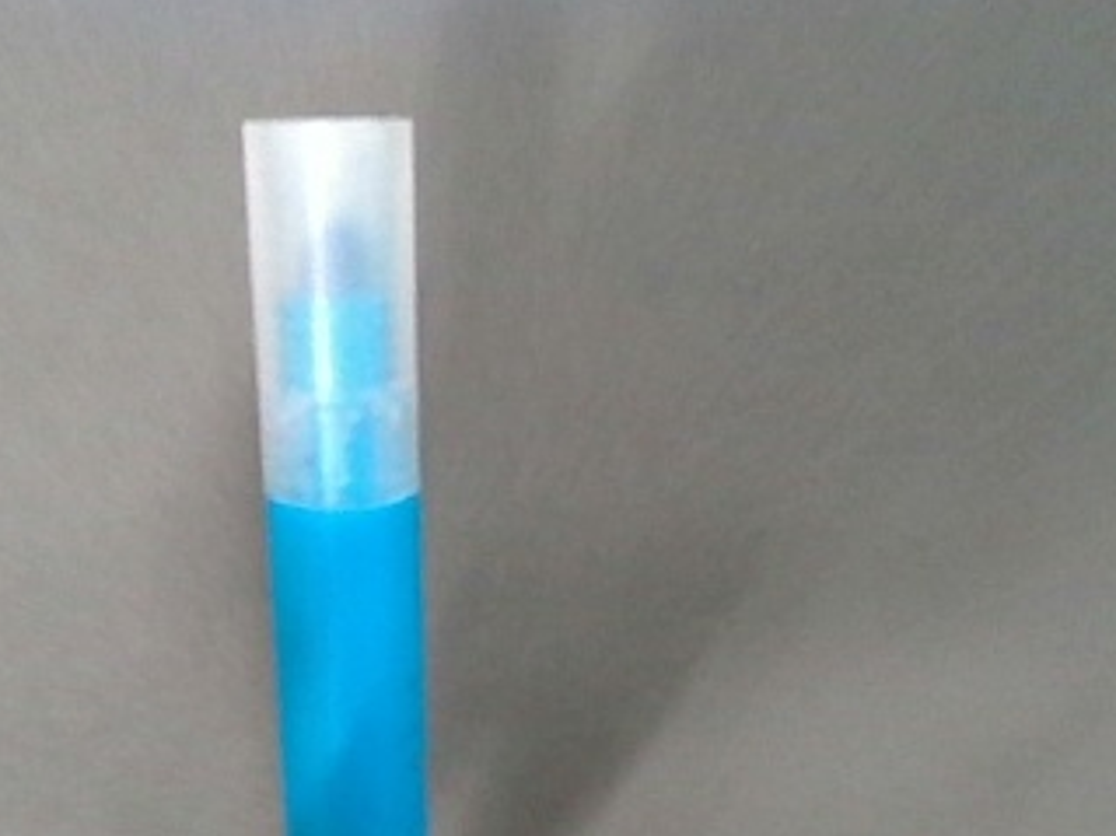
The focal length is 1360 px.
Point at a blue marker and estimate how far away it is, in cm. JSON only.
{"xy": [330, 180], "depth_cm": 11.7}
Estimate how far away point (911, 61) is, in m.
0.178
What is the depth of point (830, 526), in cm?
19.6
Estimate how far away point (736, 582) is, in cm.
19.6
